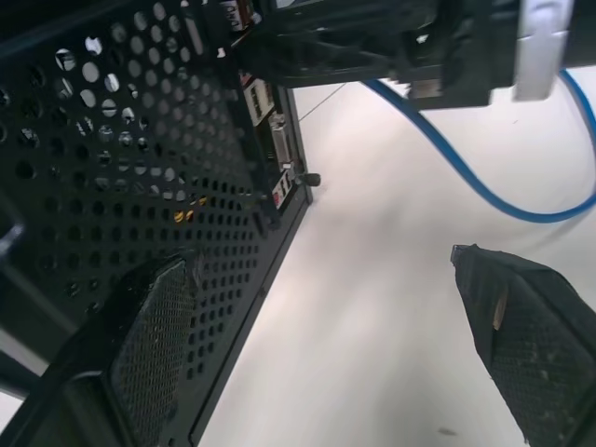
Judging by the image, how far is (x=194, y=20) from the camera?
13.7 centimetres

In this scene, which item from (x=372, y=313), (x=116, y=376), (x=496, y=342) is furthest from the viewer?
(x=372, y=313)

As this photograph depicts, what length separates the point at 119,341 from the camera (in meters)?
0.060

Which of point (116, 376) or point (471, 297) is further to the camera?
point (471, 297)

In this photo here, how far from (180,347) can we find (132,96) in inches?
3.12

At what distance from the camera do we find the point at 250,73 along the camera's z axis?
173 mm

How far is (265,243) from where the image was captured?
0.220m

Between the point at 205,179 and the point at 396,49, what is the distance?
90 millimetres

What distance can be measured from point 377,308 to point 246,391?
82 mm

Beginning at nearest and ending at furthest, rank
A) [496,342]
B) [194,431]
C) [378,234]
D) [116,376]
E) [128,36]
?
1. [116,376]
2. [496,342]
3. [128,36]
4. [194,431]
5. [378,234]

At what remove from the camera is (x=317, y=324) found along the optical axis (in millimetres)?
206

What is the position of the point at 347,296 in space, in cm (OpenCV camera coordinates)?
(2.9, 4.2, 21.5)

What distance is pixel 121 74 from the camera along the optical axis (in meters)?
0.110

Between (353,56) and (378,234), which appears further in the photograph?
(378,234)

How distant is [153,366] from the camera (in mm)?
70

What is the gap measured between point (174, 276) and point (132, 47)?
0.076 metres

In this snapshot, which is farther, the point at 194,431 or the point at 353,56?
the point at 194,431

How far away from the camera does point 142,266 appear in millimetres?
83

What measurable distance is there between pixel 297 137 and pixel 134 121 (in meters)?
0.141

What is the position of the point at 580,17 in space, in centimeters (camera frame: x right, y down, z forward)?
(8.1, -6.0, 10.3)

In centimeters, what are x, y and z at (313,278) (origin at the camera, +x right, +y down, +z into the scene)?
(0.9, 3.3, 23.0)

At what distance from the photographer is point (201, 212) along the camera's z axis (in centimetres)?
15.6

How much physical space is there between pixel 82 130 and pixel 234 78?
8.1cm
